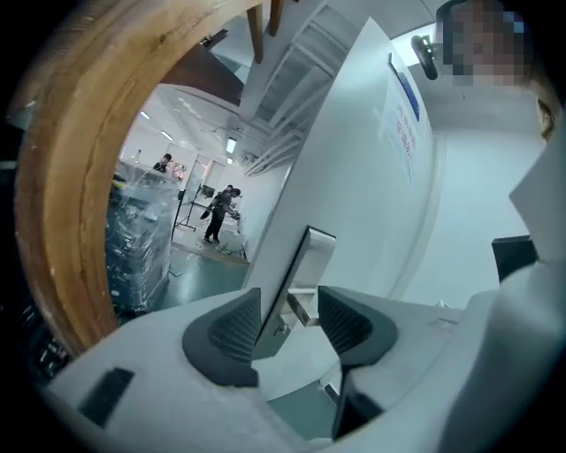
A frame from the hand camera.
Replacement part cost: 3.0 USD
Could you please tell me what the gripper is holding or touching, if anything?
The gripper's fingers are at the metal handle on the white door, though it isn't clear whether they are touching it.
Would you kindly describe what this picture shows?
A fisheye view from a gripper with two dark ridged fingers shows a white door with a metal handle, with people and plastic-wrapped goods in a room beyond and a person with a blurred face at the upper right.
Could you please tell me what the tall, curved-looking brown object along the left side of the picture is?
It appears to be a wooden frame, bent by the wide-angle lens.
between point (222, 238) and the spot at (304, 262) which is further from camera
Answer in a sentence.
Between point (222, 238) and the spot at (304, 262), the more distant from the lens is point (222, 238).
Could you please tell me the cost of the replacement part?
3.0 USD
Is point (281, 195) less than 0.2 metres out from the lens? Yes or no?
yes
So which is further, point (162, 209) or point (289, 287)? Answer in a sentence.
Of point (162, 209) and point (289, 287), the one with the larger depth is point (162, 209).
